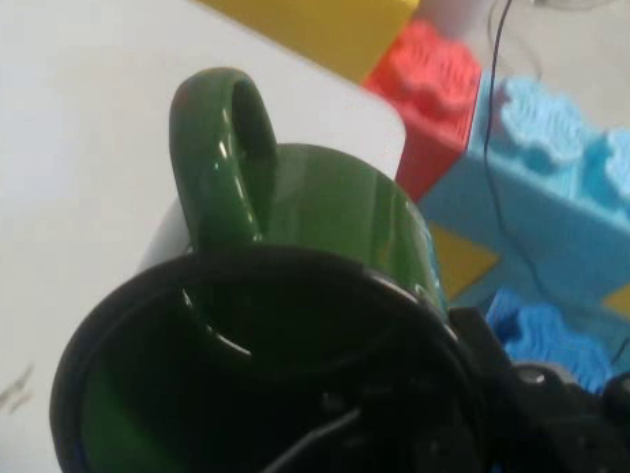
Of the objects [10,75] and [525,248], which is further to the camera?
[525,248]

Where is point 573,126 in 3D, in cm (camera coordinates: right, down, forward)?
(33.1, -14.2, 106.6)

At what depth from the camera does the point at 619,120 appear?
81.41 inches

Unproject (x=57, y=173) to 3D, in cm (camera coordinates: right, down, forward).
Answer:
(-14.1, -3.5, 45.1)

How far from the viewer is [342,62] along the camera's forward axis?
92.8 cm

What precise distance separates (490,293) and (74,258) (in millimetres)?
882

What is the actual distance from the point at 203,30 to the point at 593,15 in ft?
6.421

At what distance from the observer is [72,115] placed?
0.475 metres

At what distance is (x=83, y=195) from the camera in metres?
0.451

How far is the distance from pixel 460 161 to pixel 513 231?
0.143 m

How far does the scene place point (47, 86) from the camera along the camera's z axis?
477 mm

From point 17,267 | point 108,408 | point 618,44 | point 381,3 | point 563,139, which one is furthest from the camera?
point 618,44

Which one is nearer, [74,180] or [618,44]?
[74,180]

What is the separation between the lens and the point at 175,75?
52.3 cm

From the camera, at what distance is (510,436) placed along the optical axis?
136 mm

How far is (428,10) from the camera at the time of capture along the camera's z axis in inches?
42.06

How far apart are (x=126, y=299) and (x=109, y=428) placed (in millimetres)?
40
